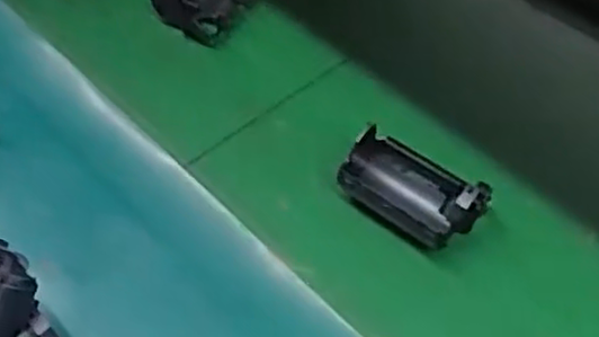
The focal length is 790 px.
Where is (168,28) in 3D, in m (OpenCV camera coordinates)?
(-0.089, -0.094, 0.524)

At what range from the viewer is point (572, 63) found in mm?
543

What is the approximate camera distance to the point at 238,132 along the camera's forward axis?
18.81 inches

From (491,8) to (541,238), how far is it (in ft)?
0.68

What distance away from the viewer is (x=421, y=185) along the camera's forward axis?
445mm

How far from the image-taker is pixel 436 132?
477 millimetres

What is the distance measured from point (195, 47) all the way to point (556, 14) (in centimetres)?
25.9

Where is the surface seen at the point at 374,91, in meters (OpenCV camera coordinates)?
(0.047, -0.048, 0.493)

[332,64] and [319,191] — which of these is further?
[332,64]

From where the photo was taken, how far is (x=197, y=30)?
0.51 metres

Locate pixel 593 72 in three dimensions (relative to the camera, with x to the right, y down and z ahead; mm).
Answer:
(196, -64, 537)

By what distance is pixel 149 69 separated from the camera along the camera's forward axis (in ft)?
1.74

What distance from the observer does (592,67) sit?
54.0 cm

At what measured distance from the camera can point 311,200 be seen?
45.0cm

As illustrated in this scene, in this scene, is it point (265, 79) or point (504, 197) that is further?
point (265, 79)

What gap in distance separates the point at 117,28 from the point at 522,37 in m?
0.28

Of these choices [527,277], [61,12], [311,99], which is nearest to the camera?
[527,277]

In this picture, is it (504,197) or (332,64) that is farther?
(332,64)

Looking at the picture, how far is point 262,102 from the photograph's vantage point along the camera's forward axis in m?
0.49

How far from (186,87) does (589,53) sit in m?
0.28

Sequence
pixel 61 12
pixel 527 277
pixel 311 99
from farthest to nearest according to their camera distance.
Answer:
pixel 61 12
pixel 311 99
pixel 527 277

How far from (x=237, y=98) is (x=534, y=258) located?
7.82 inches

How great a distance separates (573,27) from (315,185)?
23.6cm
